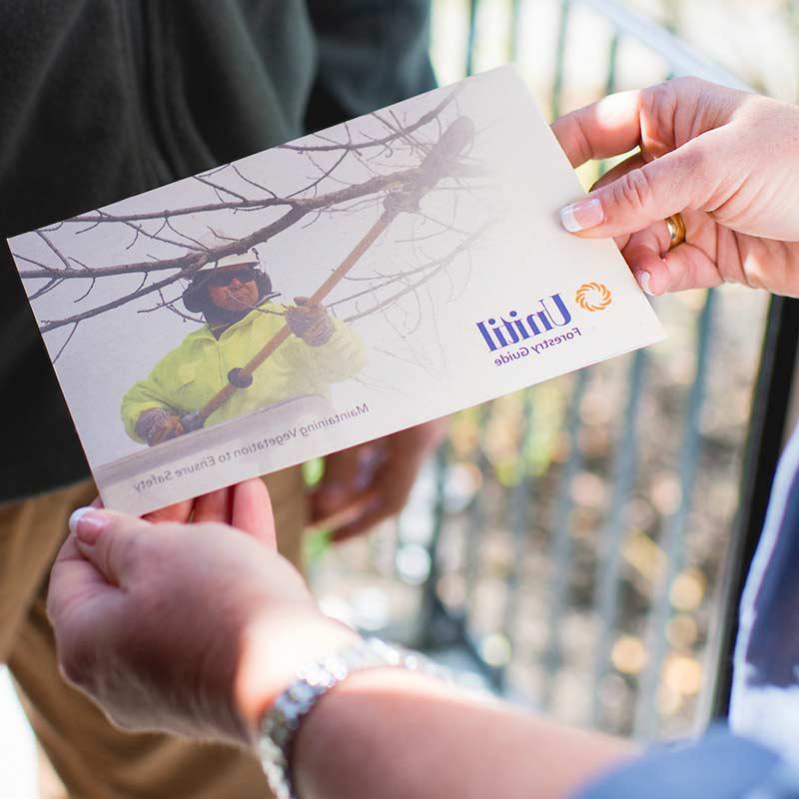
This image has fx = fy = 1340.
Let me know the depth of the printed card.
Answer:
48.5 cm
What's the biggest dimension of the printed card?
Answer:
20.5 cm
